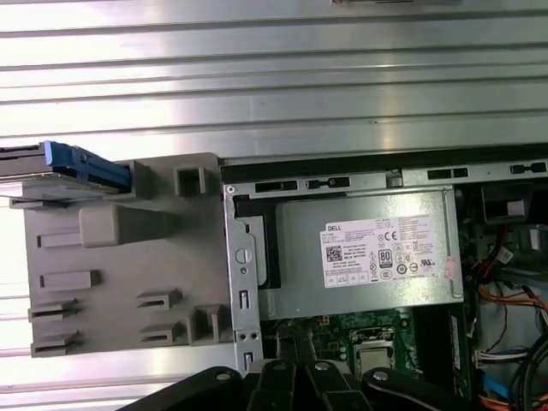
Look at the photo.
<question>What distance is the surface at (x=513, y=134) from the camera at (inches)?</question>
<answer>Approximately 15.4 inches.</answer>
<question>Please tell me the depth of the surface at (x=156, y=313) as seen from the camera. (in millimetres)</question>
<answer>The depth is 368 millimetres.</answer>
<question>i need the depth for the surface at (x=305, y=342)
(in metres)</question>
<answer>I'd estimate 0.141 metres.</answer>
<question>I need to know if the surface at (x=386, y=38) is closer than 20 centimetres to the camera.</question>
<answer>no</answer>
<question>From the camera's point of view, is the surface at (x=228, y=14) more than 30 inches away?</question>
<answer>no</answer>
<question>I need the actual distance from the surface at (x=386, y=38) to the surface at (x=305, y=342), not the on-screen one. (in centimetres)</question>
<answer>Around 37.7 centimetres.</answer>
